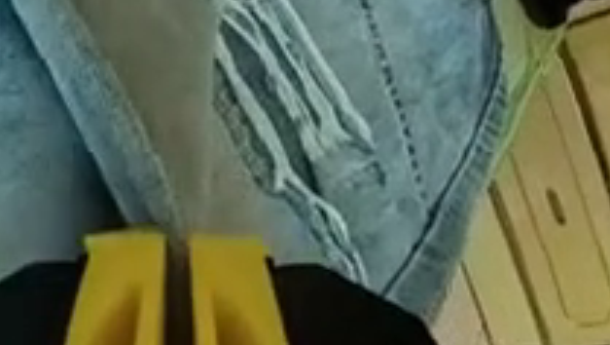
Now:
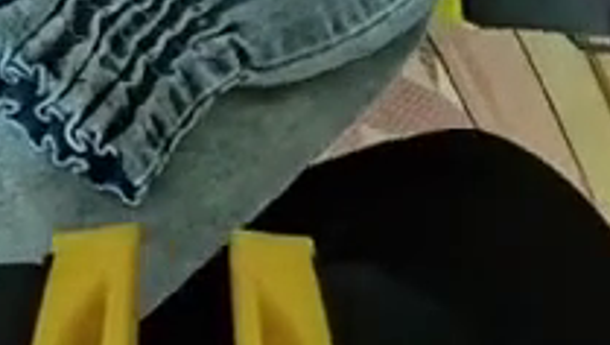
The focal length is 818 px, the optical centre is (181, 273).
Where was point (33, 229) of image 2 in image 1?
out of view
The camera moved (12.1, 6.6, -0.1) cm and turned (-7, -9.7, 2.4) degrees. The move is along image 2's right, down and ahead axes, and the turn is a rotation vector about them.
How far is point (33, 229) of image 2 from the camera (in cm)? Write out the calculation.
Same point in image 1: out of view, so can't triangulate
Estimated depth: about 26.9 cm
